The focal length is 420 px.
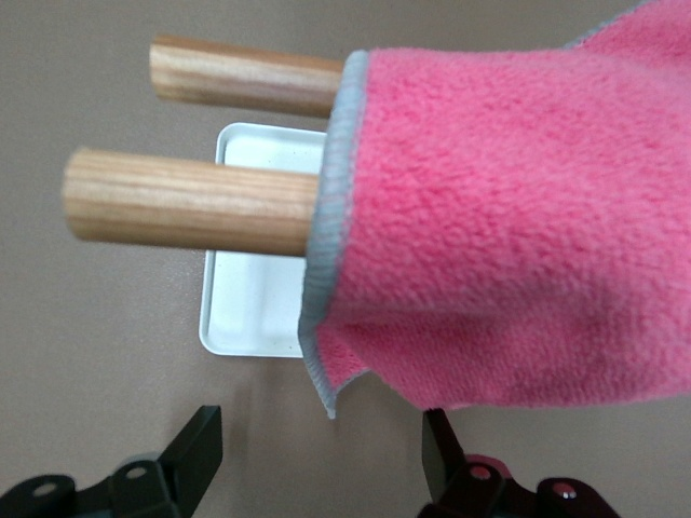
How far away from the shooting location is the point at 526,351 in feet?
0.293

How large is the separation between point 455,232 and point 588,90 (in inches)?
1.79

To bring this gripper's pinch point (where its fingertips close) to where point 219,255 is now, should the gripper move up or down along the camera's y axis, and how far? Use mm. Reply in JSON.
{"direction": "up", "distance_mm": 66}

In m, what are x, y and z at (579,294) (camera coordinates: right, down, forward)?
(0.041, 0.005, 0.074)

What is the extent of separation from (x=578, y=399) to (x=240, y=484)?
143 millimetres

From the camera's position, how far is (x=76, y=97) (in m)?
0.188

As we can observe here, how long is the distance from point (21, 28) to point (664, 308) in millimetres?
260

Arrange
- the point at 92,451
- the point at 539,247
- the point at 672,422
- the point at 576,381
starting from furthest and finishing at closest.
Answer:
the point at 672,422 > the point at 92,451 > the point at 576,381 > the point at 539,247

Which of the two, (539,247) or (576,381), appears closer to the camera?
(539,247)

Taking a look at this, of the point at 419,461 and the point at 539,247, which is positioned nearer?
the point at 539,247

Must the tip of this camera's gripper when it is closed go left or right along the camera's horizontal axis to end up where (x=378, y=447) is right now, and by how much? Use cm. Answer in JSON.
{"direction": "right", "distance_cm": 2.4}

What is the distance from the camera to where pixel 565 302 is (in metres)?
0.076

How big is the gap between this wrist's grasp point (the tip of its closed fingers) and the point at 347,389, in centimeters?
2.6

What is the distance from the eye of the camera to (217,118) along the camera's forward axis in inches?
7.75

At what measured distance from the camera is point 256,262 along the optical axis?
0.186 metres

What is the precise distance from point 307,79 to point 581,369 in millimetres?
89

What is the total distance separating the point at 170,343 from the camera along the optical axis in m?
0.181

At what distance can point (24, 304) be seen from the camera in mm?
174

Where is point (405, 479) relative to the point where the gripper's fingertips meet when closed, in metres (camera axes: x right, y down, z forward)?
(0.036, 0.036, 0.026)

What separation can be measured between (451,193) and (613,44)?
0.100 metres

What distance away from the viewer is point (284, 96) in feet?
0.323

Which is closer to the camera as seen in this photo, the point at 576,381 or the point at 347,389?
the point at 576,381

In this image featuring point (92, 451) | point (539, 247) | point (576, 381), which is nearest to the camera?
point (539, 247)

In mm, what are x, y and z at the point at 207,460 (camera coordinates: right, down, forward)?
(-47, 66, 140)

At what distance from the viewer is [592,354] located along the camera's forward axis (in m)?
0.084

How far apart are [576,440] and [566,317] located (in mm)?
165

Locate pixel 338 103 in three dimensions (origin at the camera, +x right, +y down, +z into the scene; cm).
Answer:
(-0.2, -3.0, 7.7)
